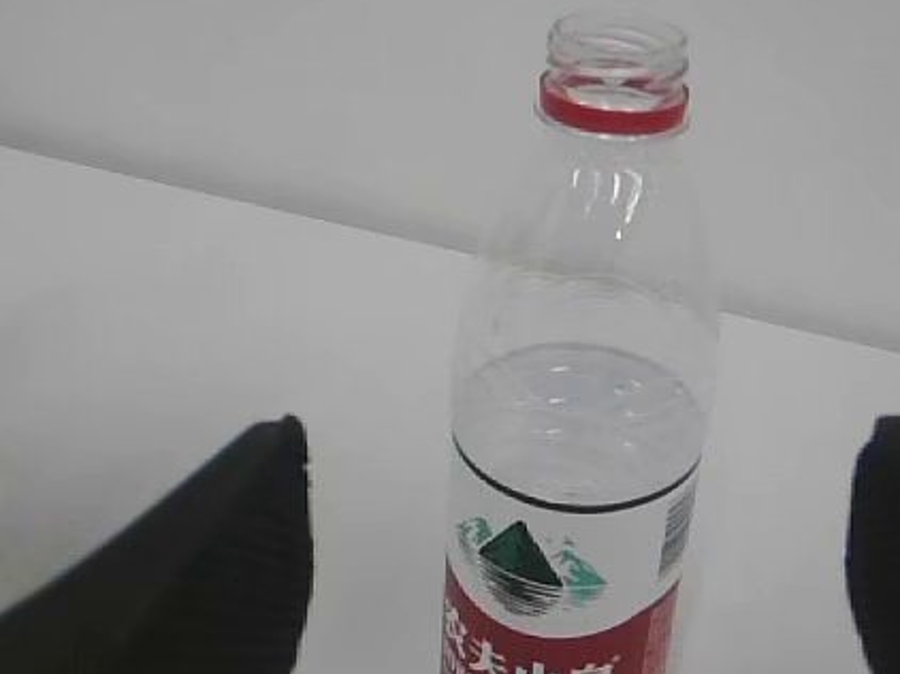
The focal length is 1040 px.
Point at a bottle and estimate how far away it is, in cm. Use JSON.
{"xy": [583, 470], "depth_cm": 22.9}
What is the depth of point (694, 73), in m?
0.501
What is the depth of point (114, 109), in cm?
60.9
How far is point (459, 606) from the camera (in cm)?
26.0
